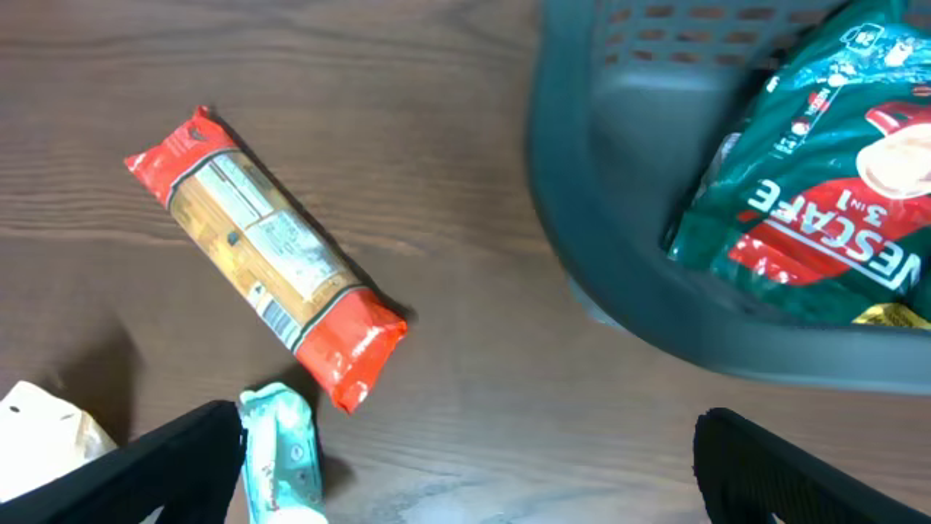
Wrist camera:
(1) To push the red-ended packet seen at 325,313 away from the teal pack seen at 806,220, should I put my hand on the right or left side of the red-ended packet seen at 325,313, as seen from the camera?
Solution: right
(2) A person stands in front of the camera, facing it. Which of their hands, left or right, is farther from the teal pack?
Solution: right
(3) A caption banner slides in from one edge of the photo. From which edge, top or bottom, must it come to cover the red-ended packet seen at 325,313 before the teal pack?
Solution: bottom
(4) Would nudging the camera rightward bring the red-ended packet seen at 325,313 closer to the middle of the view?
Solution: no
